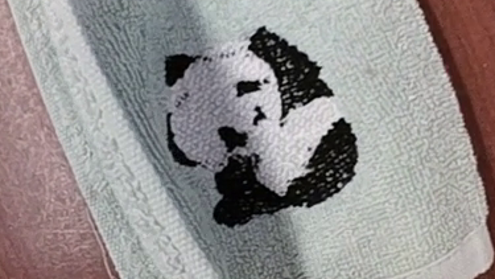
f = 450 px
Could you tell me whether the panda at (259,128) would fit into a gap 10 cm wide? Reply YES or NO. YES
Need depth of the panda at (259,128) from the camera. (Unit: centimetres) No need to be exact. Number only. 14
